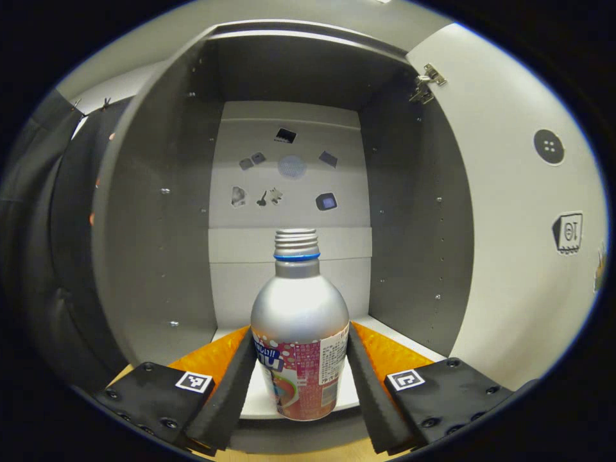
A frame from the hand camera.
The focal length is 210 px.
In the real scene, pixel (x=261, y=220) and pixel (x=249, y=333) are separated by 319 mm, point to point.
Of the two, pixel (x=137, y=215) and pixel (x=261, y=220), the one nearest the camera is pixel (x=137, y=215).
Measured point to point, pixel (x=330, y=197) and pixel (x=137, y=215) are 378 mm apart.
Ranking pixel (x=249, y=333) and pixel (x=470, y=213) by depth, the farther comes out as pixel (x=470, y=213).
The camera sees pixel (x=330, y=197) at a depth of 447 mm.
The distance between the lens and pixel (x=332, y=136) is 459 mm.
As the crow flies, pixel (x=390, y=102) to pixel (x=470, y=213) is 319 mm.
Pixel (x=390, y=102) has a depth from the camera of 331 mm.
